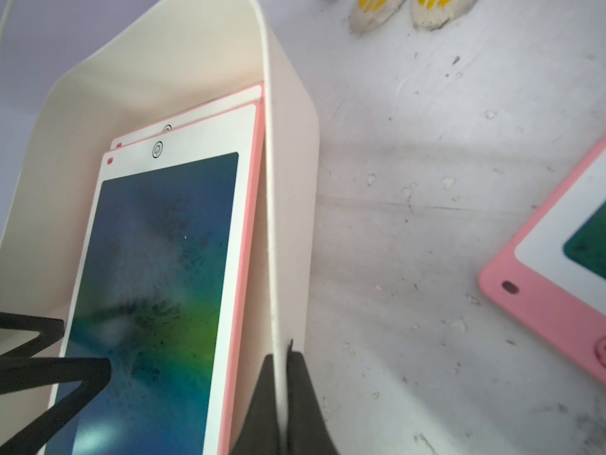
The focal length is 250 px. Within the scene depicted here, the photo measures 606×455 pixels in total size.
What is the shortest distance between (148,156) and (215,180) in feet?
0.247

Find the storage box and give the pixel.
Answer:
[295,177]

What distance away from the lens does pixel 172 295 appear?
147 mm

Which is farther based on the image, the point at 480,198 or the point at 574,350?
the point at 480,198

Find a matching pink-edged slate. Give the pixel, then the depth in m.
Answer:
(196, 112), 0.163 m

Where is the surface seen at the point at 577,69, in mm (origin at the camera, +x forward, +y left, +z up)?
(104, -102, 55)

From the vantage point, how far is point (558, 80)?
0.106 metres

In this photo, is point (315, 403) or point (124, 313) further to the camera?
point (124, 313)

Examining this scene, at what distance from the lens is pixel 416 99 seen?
0.431 ft

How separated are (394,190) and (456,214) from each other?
0.028 m

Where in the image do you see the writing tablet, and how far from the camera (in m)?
(156, 276), 0.156 m

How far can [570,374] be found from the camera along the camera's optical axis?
0.306 feet

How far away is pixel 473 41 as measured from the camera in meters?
0.123

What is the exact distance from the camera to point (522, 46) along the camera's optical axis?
0.372ft

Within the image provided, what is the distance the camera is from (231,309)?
125 millimetres

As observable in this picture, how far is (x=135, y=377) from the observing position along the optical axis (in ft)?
0.491

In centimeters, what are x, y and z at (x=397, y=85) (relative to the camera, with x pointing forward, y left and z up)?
(13.7, -4.9, 6.9)

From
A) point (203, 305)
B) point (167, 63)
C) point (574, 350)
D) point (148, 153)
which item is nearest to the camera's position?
point (574, 350)

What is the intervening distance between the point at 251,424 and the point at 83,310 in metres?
0.202

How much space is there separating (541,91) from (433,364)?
11.0 cm
